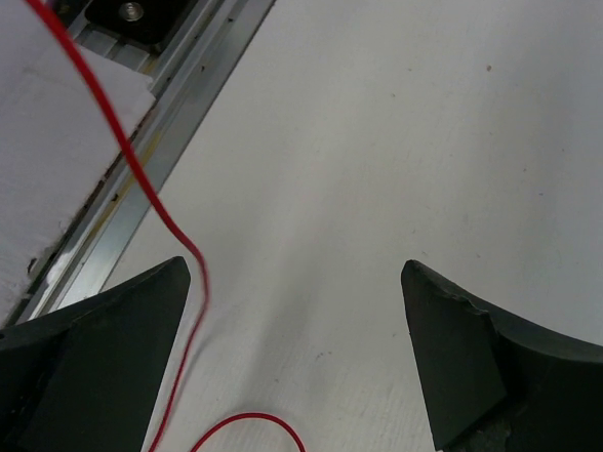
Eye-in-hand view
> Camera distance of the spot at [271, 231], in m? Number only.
0.304
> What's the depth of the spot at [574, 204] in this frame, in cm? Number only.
33.9
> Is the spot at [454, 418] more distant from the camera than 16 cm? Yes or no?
No.
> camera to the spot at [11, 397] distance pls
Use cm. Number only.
6.2
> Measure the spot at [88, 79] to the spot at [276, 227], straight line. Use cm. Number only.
19.1
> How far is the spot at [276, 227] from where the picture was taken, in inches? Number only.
12.0
